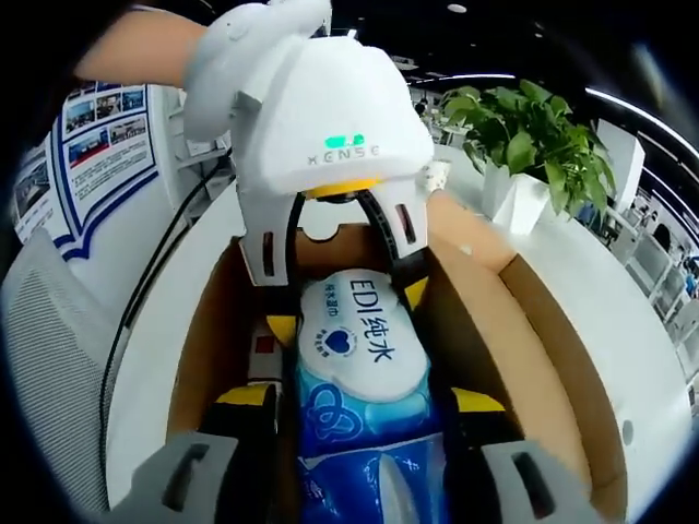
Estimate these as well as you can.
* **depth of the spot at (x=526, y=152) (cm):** 22.4
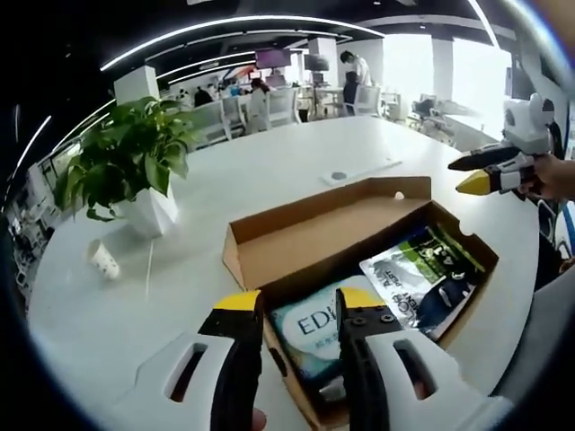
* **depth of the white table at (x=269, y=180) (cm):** 50.8
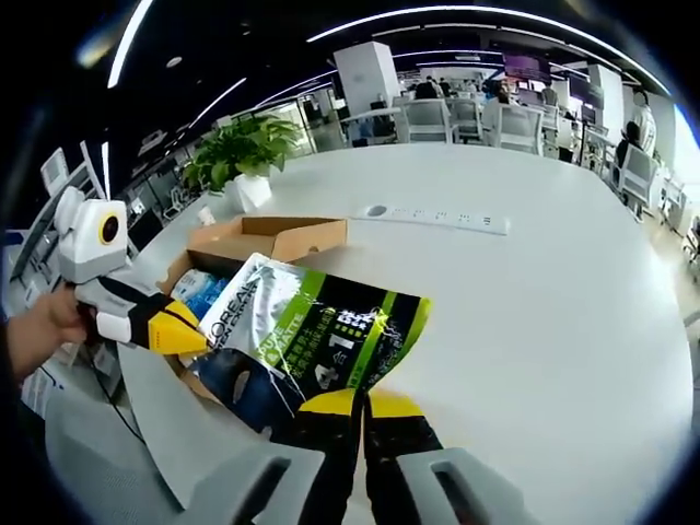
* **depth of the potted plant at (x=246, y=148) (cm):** 51.8
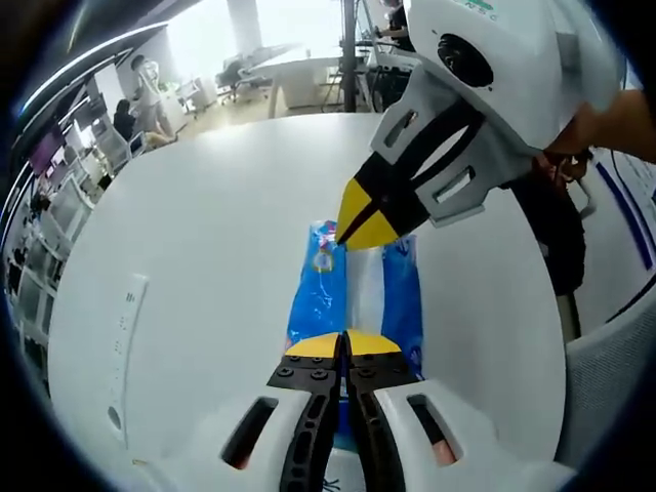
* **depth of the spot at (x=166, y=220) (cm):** 28.7
